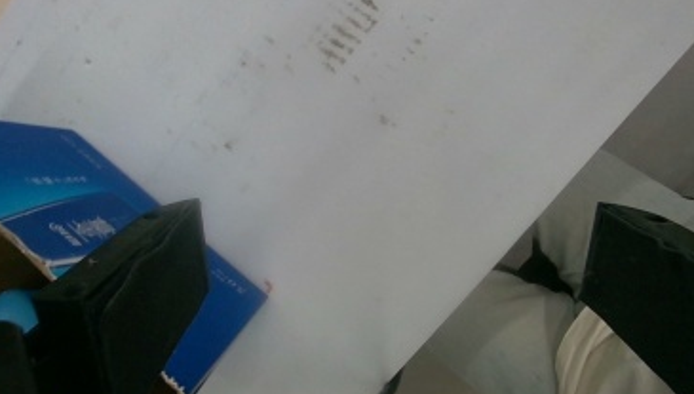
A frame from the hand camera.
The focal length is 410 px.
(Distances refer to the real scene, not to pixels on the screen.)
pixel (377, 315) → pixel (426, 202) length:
11 cm.
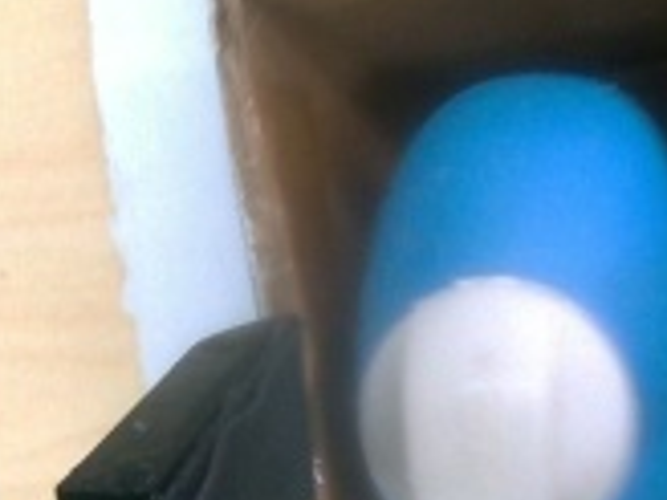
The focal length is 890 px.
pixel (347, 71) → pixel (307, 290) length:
6 cm.
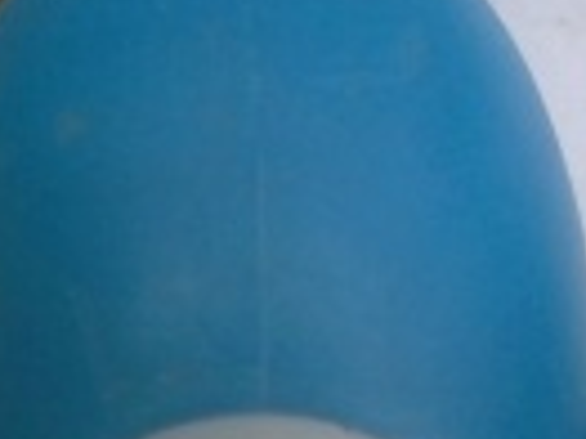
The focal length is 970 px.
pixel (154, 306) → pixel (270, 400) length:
1 cm.
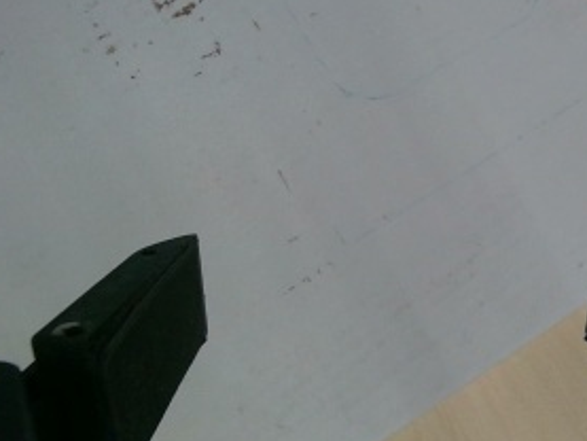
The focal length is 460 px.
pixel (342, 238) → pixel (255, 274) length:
6 cm.
